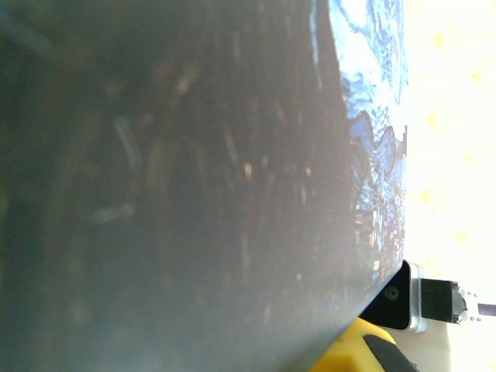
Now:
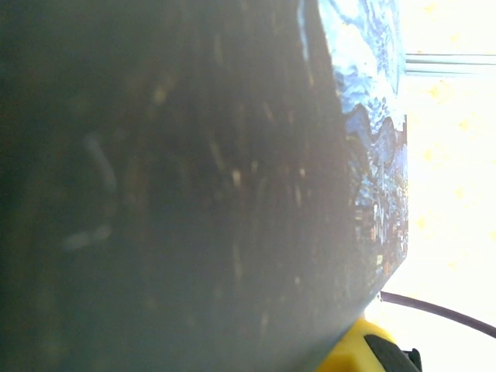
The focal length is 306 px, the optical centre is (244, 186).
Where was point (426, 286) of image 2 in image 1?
out of view
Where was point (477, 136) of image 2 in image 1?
out of view
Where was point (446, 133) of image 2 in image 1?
out of view
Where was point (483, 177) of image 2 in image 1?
out of view
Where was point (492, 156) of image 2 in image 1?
out of view
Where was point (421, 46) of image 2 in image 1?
out of view
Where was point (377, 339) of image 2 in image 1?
on the gripper
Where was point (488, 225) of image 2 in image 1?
out of view
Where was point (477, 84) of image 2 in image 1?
out of view
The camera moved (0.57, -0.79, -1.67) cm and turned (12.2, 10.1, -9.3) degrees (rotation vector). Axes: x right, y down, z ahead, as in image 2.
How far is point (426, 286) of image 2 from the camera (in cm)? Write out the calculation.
Same point in image 1: out of view, so can't triangulate
Depth ≈ 56.5 cm
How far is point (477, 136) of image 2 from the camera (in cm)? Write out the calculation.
Same point in image 1: out of view, so can't triangulate
Depth ≈ 60.5 cm
